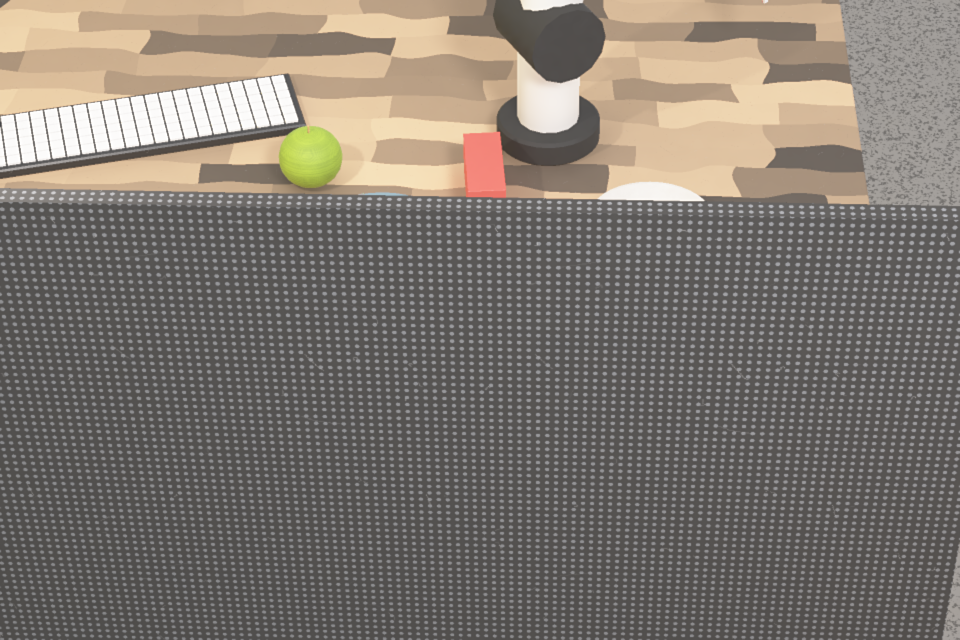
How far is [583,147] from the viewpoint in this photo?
2.781m

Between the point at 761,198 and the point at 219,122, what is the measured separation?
2.338 feet

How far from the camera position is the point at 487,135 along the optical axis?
2738 millimetres

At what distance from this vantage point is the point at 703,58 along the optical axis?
9.764 feet

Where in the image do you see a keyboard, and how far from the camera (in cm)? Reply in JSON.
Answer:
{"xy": [148, 125], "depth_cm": 283.9}

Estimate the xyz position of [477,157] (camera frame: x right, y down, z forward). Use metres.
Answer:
(-0.003, -0.202, 2.701)

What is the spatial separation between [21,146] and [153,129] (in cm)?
17.1

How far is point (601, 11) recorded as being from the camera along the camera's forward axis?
10.089ft

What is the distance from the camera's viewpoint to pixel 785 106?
9.456 feet

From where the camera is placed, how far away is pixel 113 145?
9.201ft

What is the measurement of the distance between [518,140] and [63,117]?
0.604 meters

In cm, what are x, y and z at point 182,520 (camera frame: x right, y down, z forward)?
(-28.9, 19.5, 210.8)

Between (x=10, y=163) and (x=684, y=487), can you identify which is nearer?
(x=684, y=487)

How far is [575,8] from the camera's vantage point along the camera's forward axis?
8.729ft

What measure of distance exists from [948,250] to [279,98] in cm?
125.0

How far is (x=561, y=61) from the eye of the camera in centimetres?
269.4

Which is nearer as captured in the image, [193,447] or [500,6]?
[193,447]

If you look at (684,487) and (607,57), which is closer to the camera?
(684,487)
